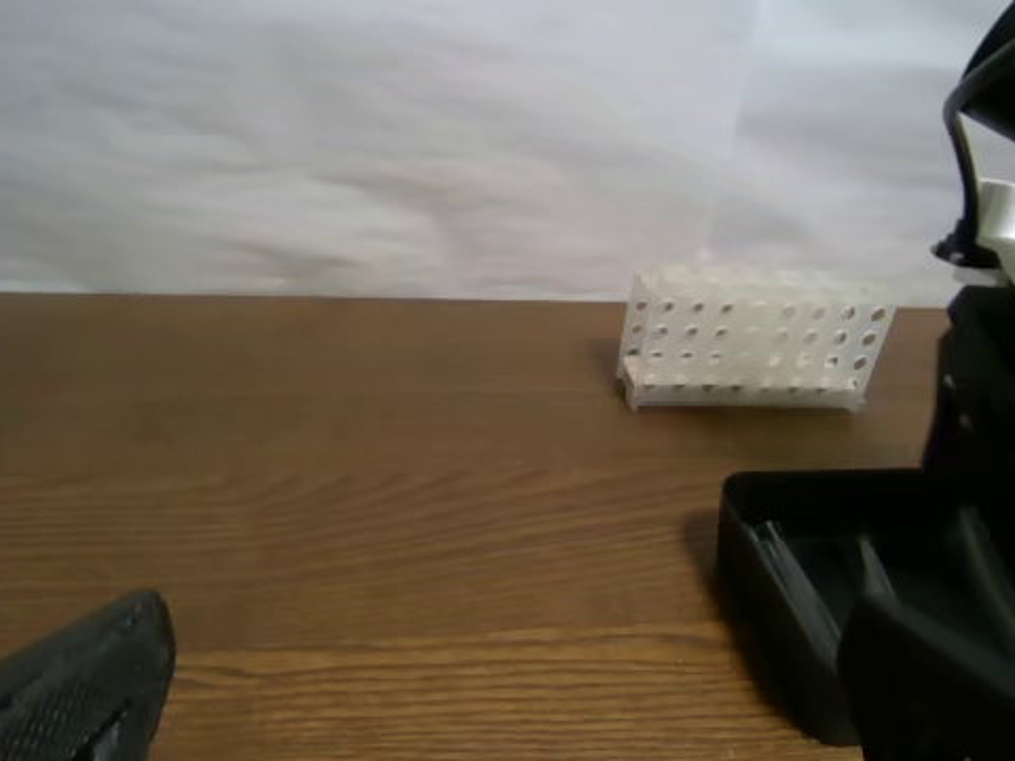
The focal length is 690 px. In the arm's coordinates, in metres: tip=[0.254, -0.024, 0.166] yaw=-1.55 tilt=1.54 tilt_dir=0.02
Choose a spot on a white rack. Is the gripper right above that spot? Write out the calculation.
White rack: pixel (743, 337)
Where the gripper would land: below the picture
Gap right in the picture ≈ 0.166 m
Gap up in the picture ≈ 0.369 m
Picture right, in the arm's axes = (cos(yaw), sin(yaw)) = (cos(-1.55), sin(-1.55)) = (0.021, -1.000)
Picture up, in the arm's axes = (-sin(yaw), cos(yaw)) = (1.000, 0.021)
Move = gap right * picture right + gap up * picture up = 0.166 * (0.021, -1.000) + 0.369 * (1.000, 0.021) = (0.372, -0.158) m
Goal = tip + move = (0.254, -0.024) + (0.372, -0.158) = (0.626, -0.182) m
Distance to move = sqrt(0.372^2 + (-0.158)^2) = 0.404 m
Lined up (within 0.02 m)? 0.404 >= 0.02, so no
